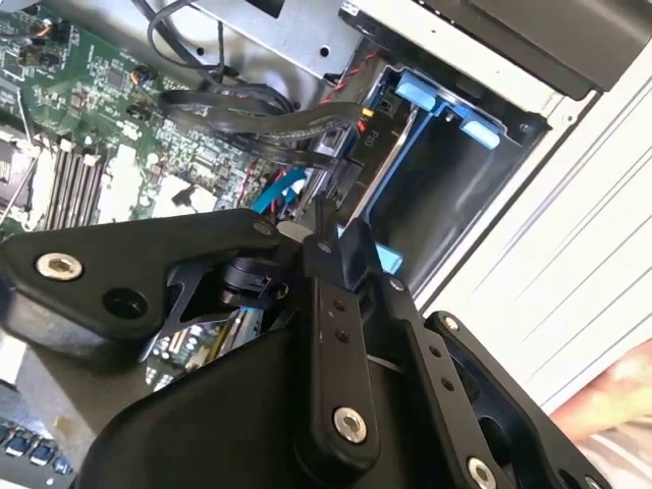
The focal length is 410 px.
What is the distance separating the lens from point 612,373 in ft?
1.415

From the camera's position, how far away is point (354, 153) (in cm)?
18.8

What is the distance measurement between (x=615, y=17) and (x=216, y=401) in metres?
0.171

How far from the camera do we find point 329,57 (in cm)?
21.4

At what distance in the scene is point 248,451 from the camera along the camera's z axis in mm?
62

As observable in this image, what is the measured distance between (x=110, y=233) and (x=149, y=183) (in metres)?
0.284

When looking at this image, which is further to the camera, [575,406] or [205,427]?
[575,406]

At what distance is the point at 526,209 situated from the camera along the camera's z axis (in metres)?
0.337

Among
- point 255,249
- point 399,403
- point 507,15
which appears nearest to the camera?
point 399,403

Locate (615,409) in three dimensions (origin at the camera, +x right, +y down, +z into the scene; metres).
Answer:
(0.354, 0.202, 0.485)

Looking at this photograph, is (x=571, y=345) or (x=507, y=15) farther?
(x=571, y=345)

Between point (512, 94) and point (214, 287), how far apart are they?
12.7 centimetres

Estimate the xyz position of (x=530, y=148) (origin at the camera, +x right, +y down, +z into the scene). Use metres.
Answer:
(0.084, -0.039, 0.164)

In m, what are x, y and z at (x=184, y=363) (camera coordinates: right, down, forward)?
(-0.147, 0.127, 0.425)

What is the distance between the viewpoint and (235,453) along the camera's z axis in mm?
61

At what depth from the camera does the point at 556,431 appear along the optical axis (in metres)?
0.091

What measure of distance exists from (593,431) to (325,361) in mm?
576

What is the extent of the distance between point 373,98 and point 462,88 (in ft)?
0.118

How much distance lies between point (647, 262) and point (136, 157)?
44.6cm

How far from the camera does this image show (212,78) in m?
0.299

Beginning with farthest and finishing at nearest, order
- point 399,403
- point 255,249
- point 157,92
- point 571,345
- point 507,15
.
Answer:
point 571,345 → point 157,92 → point 507,15 → point 255,249 → point 399,403

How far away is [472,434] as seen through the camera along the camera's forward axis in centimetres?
7.5

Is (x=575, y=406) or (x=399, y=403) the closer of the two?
(x=399, y=403)
